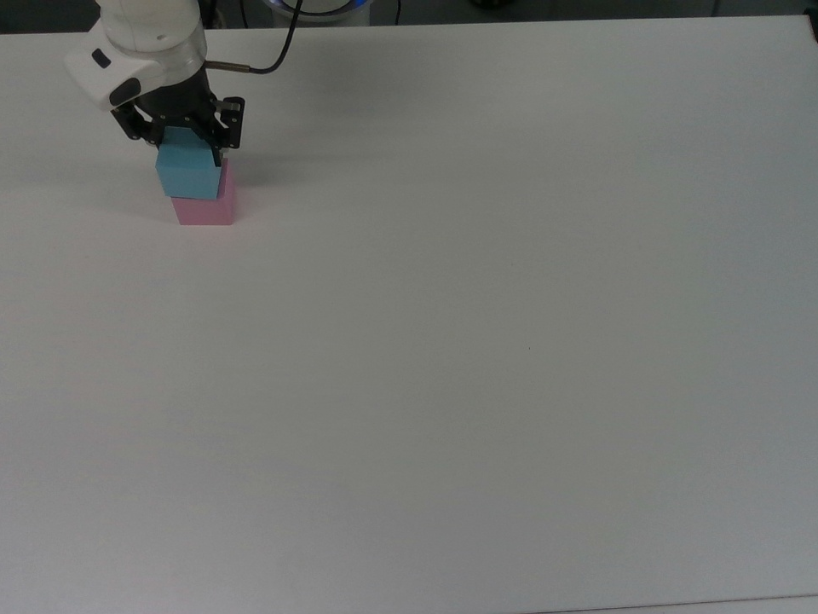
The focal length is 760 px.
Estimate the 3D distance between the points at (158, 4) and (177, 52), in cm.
6.0
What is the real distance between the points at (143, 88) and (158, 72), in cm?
2.3
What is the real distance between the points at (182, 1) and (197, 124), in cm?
17.4
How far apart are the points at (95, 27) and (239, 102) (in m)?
0.16
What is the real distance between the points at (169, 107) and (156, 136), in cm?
9.4
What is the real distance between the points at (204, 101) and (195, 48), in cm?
8.5
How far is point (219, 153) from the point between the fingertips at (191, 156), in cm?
4.2
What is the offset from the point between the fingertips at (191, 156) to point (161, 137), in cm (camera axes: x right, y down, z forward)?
-2.7, -1.6, -2.9
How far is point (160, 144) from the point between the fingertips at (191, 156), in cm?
4.3
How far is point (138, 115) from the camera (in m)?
0.84
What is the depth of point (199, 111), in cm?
79.9
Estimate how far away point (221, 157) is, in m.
0.88
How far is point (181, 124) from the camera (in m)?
0.82
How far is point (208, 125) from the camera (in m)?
0.83
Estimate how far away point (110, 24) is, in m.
0.66
